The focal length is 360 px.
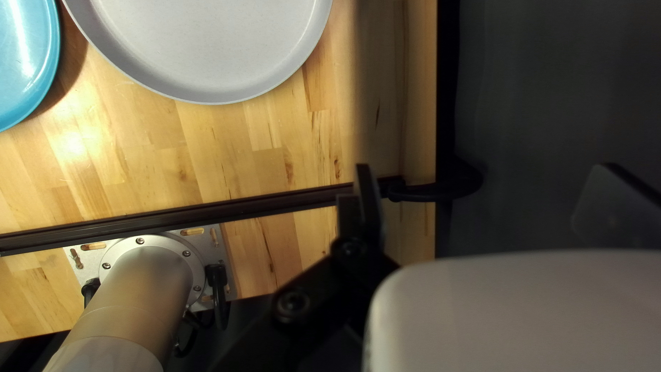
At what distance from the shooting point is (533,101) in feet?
1.268

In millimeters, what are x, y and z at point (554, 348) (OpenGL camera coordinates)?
(37, -27, -60)

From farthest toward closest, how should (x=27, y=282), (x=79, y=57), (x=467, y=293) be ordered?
(x=27, y=282)
(x=79, y=57)
(x=467, y=293)

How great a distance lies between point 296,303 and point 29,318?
0.554m

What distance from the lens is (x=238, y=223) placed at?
17.99 inches

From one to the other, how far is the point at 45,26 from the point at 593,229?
0.454 meters

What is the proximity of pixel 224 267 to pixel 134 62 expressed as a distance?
26.6 cm

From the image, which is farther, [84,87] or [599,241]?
[84,87]

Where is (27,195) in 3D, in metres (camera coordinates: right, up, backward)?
(-0.340, -0.012, -0.412)

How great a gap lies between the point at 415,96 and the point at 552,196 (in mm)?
180

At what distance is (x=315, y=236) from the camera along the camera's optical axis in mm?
480

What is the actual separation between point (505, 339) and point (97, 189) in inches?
18.33

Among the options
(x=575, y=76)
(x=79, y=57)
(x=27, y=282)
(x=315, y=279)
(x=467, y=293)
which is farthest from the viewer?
(x=27, y=282)

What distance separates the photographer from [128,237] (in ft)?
1.451

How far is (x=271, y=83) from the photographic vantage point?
38.2 cm

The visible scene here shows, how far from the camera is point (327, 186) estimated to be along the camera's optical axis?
1.497ft

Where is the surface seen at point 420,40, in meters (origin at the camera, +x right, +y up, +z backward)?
(0.102, 0.158, -0.400)

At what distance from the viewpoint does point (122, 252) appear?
0.447m

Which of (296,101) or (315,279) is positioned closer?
(315,279)

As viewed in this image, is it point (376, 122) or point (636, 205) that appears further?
point (376, 122)

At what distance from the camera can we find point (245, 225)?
45.9 cm

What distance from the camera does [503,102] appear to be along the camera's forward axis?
42.9 cm
